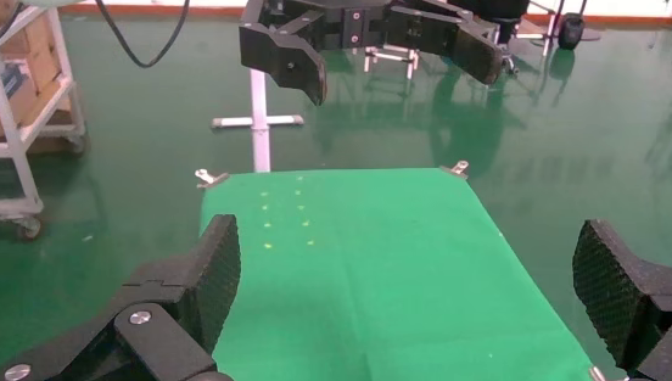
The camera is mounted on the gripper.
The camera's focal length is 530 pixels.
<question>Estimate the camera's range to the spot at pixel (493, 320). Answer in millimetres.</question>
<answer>The depth is 814 mm.</answer>
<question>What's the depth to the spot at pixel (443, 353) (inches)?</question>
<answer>About 30.1 in.</answer>
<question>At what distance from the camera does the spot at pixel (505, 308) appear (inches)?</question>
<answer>The camera is 32.8 in from the spot at pixel (505, 308).</answer>
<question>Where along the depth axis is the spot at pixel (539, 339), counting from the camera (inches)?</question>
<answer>The depth is 30.6 in.</answer>
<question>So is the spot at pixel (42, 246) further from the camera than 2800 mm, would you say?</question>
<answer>Nope.</answer>
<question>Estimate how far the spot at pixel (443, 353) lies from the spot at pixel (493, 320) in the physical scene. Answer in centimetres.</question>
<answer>Close to 10.8 cm.</answer>
